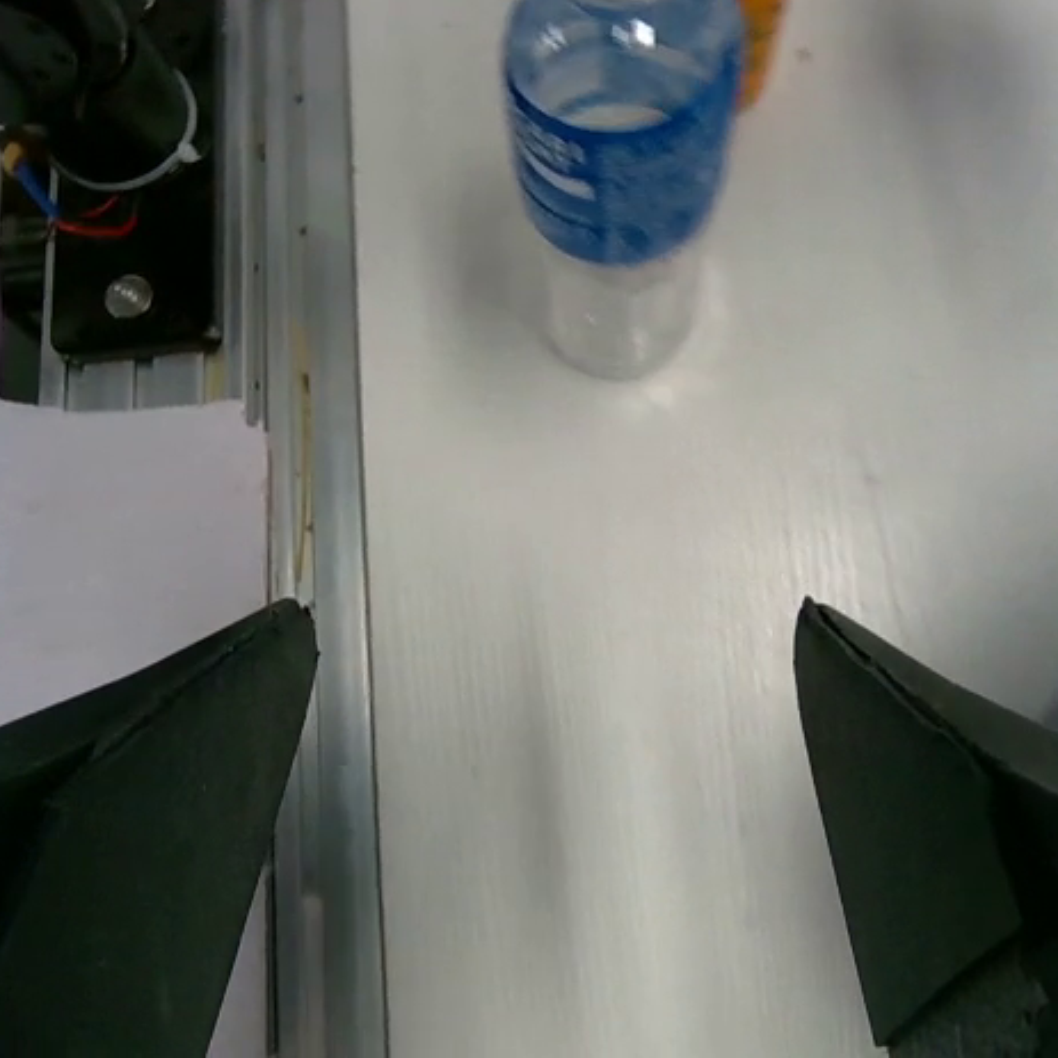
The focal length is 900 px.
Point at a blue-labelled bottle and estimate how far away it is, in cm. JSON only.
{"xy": [622, 51], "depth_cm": 21.4}
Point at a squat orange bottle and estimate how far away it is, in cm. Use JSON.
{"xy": [759, 7], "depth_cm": 33.7}
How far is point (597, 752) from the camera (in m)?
0.333
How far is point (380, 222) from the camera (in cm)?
38.8
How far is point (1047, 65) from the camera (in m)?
0.393
